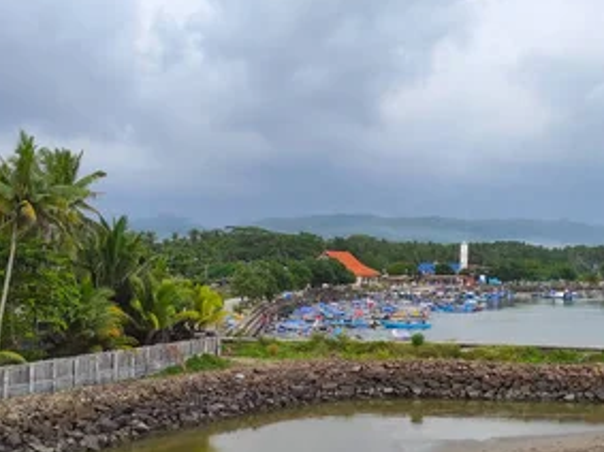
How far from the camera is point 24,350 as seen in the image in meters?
26.6

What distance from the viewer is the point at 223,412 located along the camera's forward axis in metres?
26.3

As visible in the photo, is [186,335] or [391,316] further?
[391,316]

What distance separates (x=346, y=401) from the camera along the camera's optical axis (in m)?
29.5

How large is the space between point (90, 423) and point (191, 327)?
11.7m

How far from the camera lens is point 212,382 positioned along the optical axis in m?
27.1

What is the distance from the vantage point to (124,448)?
71.7 feet

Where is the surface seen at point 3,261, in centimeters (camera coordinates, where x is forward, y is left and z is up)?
(2634, 951, -116)

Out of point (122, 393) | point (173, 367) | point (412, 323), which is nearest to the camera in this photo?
point (122, 393)

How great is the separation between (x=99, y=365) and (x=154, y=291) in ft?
19.0

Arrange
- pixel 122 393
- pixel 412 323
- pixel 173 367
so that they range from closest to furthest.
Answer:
pixel 122 393 → pixel 173 367 → pixel 412 323

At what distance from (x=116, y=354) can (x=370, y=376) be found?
1002 centimetres

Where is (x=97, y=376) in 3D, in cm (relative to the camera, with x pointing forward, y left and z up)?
(2500, 629, -468)

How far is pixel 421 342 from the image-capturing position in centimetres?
3472

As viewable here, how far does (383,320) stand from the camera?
71.4 m

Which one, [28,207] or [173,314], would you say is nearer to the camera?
[28,207]

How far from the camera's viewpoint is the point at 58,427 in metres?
21.0

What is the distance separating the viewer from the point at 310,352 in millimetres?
34572

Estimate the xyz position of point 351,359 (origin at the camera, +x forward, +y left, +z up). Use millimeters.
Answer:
(32636, -2058, -5547)

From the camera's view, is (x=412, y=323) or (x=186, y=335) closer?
(x=186, y=335)

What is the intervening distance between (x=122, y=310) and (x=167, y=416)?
7153 mm

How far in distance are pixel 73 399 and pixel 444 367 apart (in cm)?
1488

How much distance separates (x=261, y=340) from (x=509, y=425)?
13.9 meters
